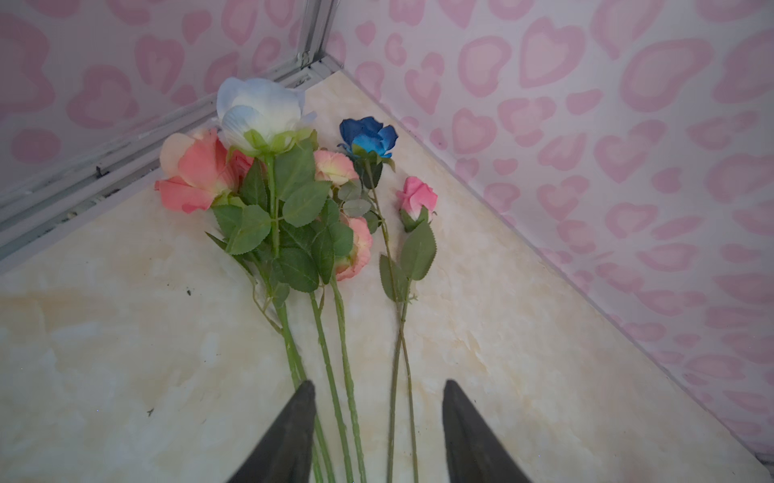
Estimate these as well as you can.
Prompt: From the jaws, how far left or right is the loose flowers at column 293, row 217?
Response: 0.078 m to the left

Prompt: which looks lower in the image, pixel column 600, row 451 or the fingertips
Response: pixel column 600, row 451

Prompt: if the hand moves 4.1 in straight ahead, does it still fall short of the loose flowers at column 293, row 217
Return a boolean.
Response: true

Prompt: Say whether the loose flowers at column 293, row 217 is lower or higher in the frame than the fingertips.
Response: higher

